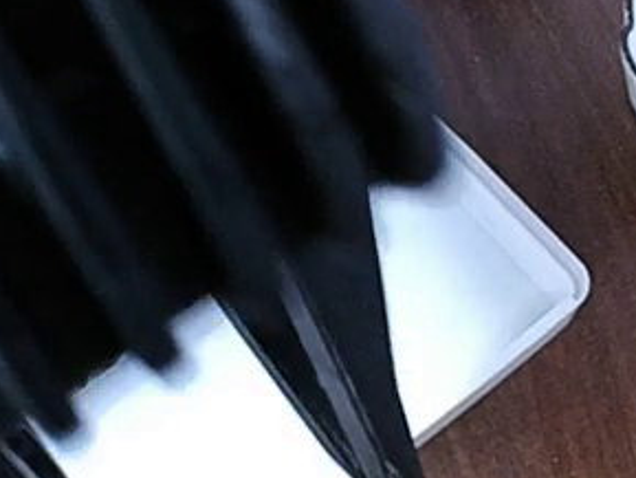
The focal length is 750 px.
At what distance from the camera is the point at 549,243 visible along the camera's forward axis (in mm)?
303

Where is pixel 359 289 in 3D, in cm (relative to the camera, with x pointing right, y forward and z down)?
(0.7, 11.8, 0.8)

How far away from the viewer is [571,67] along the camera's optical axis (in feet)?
1.233

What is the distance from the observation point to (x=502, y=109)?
1.227 feet

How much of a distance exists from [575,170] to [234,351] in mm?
188

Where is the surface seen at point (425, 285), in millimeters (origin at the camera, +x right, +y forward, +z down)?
(50, 345, 21)

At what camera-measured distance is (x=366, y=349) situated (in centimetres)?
12.1

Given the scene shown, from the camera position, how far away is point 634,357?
0.319 meters

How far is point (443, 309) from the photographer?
1.114 ft

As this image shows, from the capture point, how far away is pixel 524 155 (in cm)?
36.3

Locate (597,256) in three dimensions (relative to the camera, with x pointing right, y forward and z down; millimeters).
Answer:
(133, 339, 9)

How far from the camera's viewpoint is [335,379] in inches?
4.79

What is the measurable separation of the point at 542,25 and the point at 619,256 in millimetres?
135

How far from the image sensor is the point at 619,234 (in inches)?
13.42
